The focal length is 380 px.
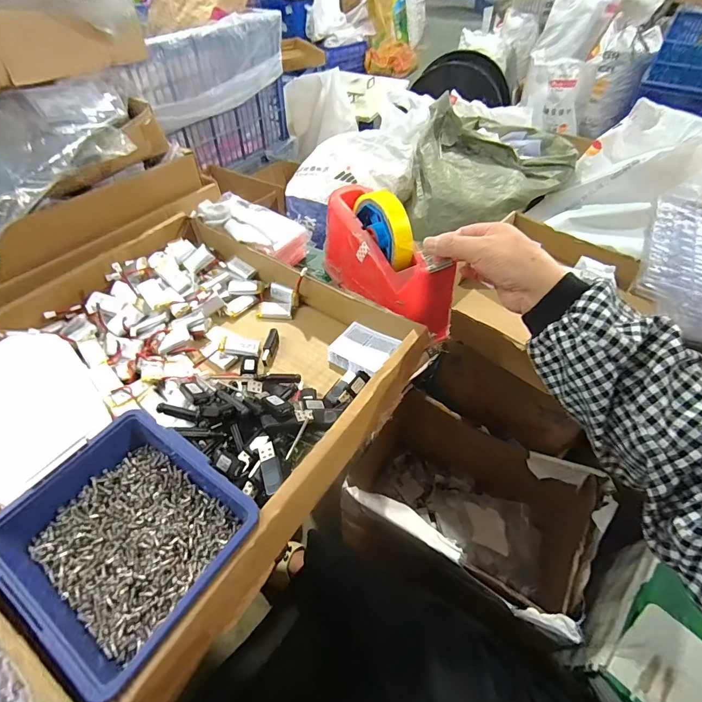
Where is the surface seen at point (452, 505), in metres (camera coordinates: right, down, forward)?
(0.245, 0.372, 0.909)

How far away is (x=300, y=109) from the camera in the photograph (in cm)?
172.3

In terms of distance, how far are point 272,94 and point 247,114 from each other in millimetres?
164

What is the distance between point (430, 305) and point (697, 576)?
279mm

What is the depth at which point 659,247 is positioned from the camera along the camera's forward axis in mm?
639

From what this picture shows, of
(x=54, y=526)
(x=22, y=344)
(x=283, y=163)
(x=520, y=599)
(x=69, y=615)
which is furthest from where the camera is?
(x=283, y=163)

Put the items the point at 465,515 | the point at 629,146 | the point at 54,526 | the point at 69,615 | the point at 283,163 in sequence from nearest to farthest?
the point at 69,615 → the point at 54,526 → the point at 465,515 → the point at 629,146 → the point at 283,163

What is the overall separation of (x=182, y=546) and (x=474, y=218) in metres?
1.16

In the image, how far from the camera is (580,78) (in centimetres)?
205.8

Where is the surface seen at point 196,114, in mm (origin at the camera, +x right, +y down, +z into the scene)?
(-511, -784, 1241)

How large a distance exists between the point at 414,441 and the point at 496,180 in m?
0.82

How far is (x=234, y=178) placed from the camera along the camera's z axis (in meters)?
1.29

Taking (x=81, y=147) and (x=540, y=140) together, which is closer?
(x=81, y=147)

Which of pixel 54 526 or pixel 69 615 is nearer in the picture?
pixel 69 615

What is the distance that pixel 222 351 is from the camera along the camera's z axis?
40.3 cm

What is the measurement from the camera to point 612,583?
675 mm

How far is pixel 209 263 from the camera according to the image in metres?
0.48

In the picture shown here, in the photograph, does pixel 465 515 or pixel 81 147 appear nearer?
pixel 81 147

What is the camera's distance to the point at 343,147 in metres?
1.18

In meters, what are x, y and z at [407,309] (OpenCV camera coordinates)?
(0.060, -0.044, 0.392)

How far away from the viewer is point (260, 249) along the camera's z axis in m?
0.46

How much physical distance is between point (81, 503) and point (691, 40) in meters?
2.90

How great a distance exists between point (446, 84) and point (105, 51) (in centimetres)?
181.5
